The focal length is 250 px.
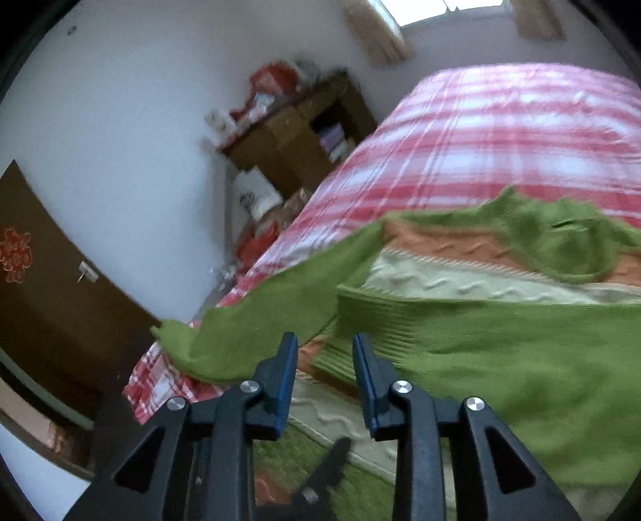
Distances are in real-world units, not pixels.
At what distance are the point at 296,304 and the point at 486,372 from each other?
0.179 metres

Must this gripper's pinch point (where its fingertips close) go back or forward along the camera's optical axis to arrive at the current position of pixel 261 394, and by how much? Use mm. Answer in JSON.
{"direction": "back", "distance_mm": 53}

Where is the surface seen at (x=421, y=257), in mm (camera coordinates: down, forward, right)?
(-16, 198, 83)

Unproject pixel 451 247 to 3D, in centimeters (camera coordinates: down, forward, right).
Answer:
(-2.4, 19.1, 11.0)

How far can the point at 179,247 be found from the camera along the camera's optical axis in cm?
149.4

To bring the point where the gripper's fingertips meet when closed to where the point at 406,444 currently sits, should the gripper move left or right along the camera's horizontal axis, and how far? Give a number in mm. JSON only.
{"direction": "right", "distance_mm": 22}

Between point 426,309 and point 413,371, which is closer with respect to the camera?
point 413,371

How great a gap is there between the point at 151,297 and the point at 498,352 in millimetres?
1811

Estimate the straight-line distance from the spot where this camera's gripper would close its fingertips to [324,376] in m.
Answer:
0.060

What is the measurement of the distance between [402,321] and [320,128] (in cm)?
197.1

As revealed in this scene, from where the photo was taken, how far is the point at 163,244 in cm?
141.2

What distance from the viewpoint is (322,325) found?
204 mm

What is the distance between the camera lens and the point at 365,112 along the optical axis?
5.931ft

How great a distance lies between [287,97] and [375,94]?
852 millimetres

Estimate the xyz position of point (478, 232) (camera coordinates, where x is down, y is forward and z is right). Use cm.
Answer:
(-3.8, 18.3, 13.6)

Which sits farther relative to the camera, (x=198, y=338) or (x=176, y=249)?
(x=176, y=249)

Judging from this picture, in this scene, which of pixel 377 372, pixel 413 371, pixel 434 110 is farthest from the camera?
pixel 434 110

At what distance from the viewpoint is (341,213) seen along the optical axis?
32.0 cm

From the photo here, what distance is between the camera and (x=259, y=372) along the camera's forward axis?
8.9 cm

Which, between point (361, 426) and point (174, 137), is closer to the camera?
point (361, 426)

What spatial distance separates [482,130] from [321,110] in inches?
61.57

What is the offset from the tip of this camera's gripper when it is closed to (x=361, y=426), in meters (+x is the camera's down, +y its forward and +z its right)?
(0.063, 0.010, 0.024)

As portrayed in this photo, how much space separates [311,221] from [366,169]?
133mm

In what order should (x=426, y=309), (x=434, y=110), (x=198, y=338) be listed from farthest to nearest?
(x=434, y=110)
(x=198, y=338)
(x=426, y=309)

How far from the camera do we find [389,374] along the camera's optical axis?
8.8 centimetres

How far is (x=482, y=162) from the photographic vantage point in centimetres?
23.9

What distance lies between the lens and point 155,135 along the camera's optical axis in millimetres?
1209
